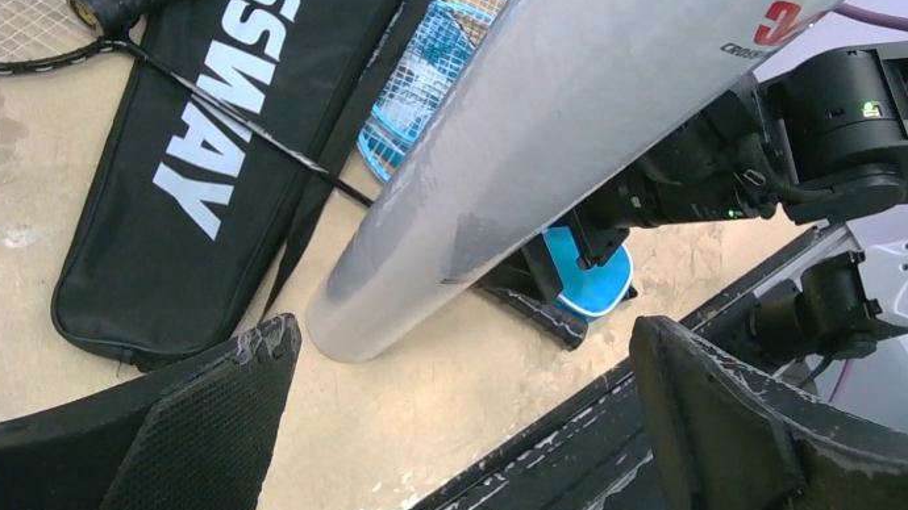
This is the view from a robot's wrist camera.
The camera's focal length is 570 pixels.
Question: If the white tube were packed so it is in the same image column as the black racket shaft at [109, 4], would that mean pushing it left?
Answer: yes

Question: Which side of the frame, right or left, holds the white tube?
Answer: right

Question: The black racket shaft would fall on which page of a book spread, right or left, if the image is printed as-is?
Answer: left

